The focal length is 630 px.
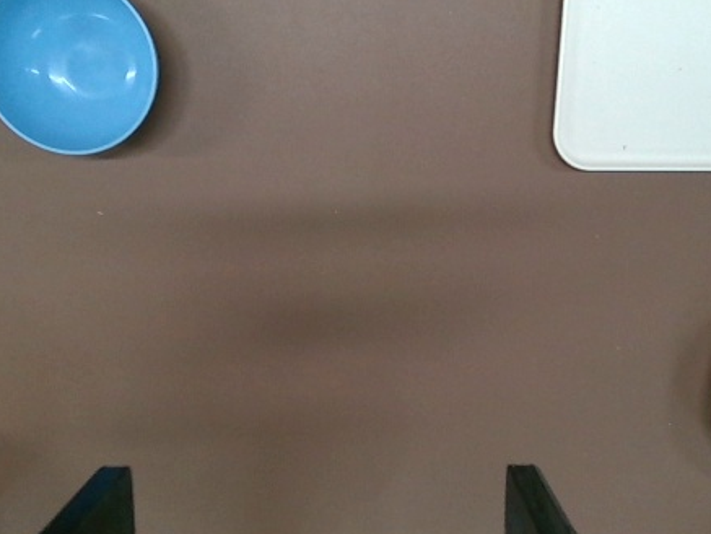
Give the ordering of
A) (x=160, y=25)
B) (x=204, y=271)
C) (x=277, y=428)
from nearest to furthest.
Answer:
(x=160, y=25)
(x=204, y=271)
(x=277, y=428)

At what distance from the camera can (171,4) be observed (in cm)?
50.0

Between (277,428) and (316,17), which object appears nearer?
(316,17)

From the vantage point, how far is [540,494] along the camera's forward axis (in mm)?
134

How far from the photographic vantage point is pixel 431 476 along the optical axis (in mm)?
628

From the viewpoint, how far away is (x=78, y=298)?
1.869 feet

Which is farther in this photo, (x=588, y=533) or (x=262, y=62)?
(x=588, y=533)

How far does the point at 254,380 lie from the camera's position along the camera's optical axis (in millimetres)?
595

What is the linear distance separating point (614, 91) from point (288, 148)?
280 millimetres

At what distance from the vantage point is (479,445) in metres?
0.619

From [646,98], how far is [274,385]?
417mm

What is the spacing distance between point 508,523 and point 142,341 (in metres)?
0.492

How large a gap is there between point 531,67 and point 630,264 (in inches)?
7.89

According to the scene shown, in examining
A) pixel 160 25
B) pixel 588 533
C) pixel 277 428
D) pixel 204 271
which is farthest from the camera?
pixel 588 533

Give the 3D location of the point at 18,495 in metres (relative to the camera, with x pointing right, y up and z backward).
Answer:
(-0.330, -0.224, -0.627)

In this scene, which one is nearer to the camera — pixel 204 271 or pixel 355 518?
pixel 204 271

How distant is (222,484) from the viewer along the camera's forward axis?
2.054ft

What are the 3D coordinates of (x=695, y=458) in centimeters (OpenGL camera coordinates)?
(33.8, -19.0, -62.8)

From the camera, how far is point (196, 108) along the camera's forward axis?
52.3 centimetres

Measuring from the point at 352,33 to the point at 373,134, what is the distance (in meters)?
0.084

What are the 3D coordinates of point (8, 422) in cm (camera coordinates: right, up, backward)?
(-32.9, -14.7, -60.4)

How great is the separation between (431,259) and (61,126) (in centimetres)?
32.7

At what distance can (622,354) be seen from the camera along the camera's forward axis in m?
0.594
